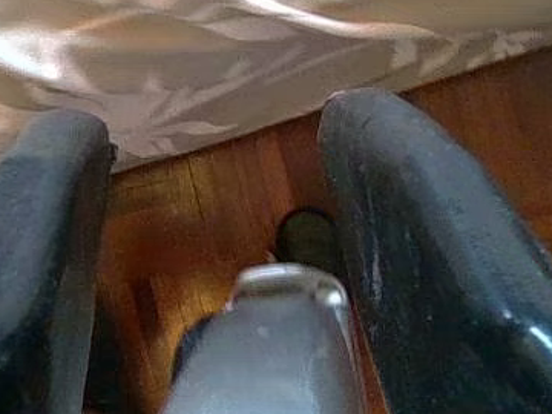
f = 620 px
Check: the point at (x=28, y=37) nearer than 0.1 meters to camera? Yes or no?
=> No
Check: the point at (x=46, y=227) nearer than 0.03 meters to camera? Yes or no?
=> No
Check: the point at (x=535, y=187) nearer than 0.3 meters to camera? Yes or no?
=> No
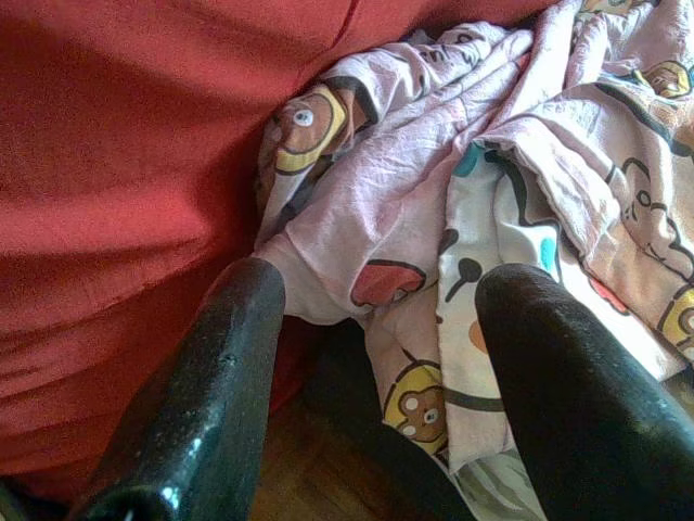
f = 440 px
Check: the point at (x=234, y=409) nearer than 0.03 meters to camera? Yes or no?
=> No
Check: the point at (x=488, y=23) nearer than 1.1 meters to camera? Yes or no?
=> Yes
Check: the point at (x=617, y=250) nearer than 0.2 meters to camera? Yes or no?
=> No
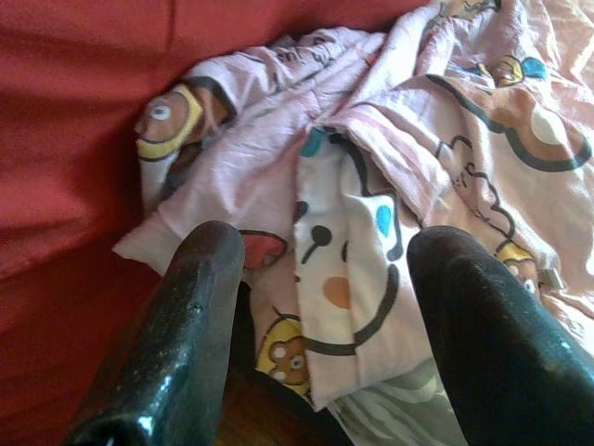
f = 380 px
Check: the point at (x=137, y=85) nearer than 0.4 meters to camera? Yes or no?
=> Yes
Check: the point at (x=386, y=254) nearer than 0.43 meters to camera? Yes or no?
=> Yes
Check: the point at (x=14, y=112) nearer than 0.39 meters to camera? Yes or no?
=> Yes
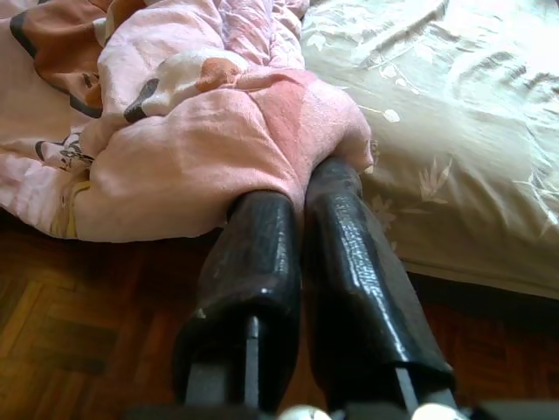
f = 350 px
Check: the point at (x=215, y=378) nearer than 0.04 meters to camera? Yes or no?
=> No
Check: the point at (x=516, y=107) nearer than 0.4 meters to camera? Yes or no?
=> No
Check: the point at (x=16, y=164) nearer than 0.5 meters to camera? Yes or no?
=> Yes
